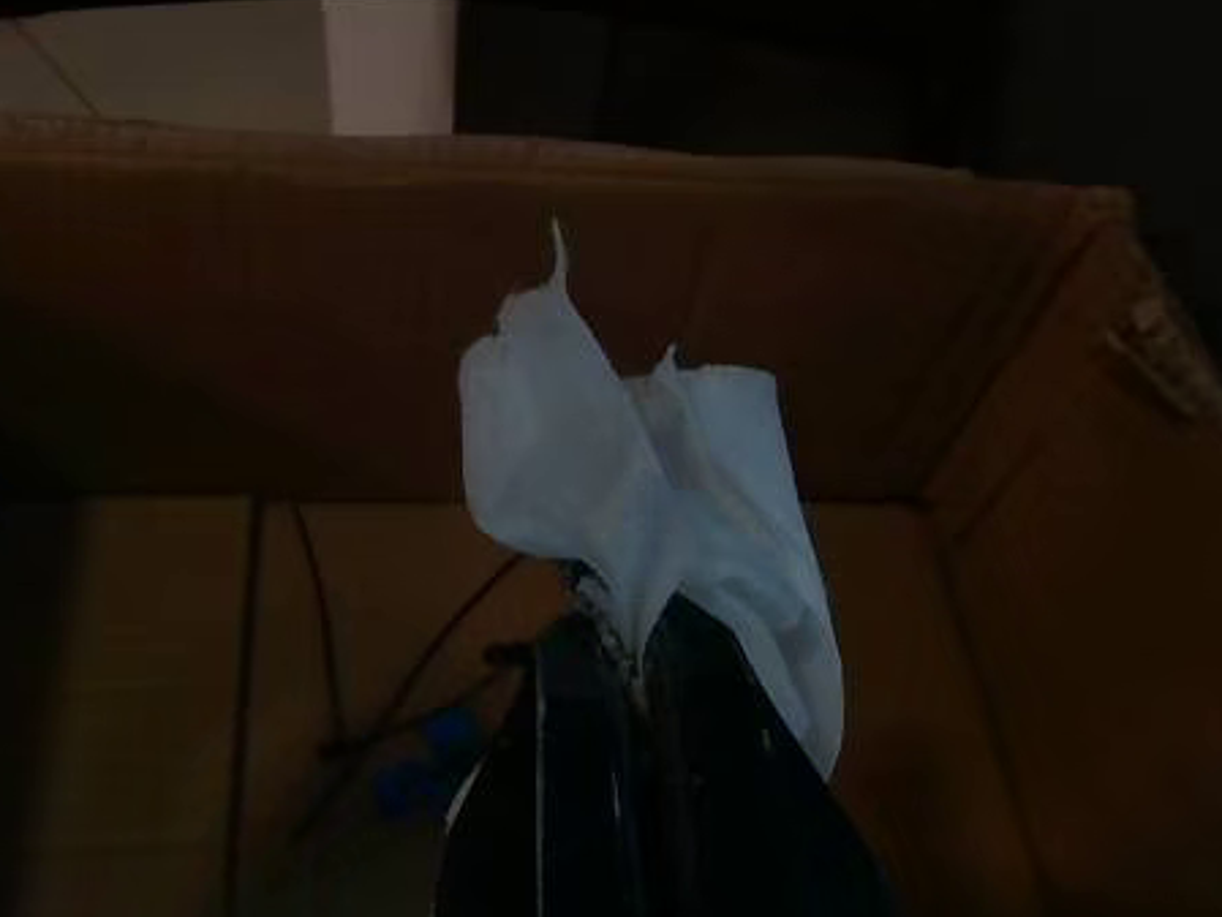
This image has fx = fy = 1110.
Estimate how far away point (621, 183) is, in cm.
30.4
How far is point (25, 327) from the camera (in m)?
0.329
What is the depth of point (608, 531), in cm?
11.2
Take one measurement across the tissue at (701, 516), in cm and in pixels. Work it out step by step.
Actual size ~ 5.2 cm
Edges: (467, 352), (828, 605)
Size in pixels = sqrt((828 - 467)**2 + (605 - 352)**2) = 441 px
